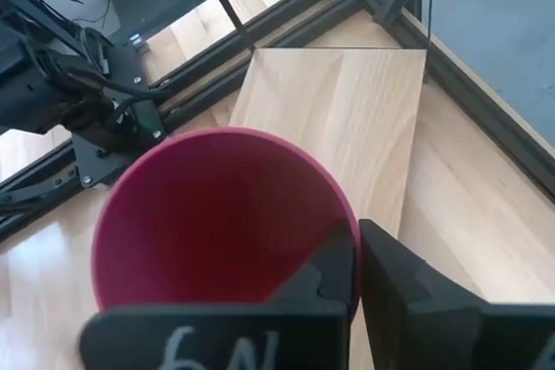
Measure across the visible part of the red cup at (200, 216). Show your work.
Actual span ≈ 7.3 cm
Edges: (98, 222), (350, 209)
Span in pixels = √((350 - 98)² + (222 - 209)²) = 252 px
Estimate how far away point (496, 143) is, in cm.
32.7
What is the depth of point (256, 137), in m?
0.101
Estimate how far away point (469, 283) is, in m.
0.292
